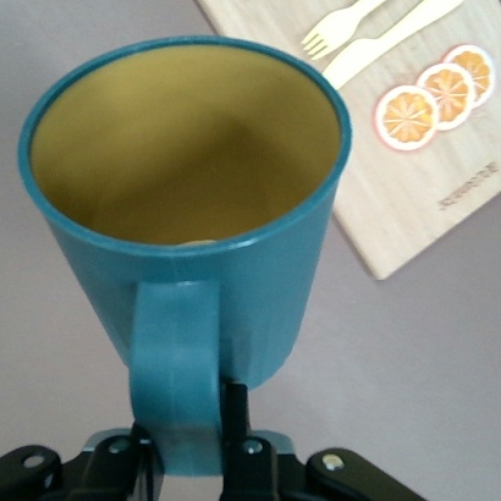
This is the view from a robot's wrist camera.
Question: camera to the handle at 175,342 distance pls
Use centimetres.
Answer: 10.0

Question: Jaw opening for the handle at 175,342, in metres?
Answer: 0.019

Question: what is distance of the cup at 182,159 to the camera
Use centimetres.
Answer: 16.8

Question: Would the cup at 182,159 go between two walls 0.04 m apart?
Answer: No.

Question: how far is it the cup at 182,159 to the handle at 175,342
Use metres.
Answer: 0.085

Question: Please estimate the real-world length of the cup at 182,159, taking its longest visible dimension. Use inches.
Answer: 4.3

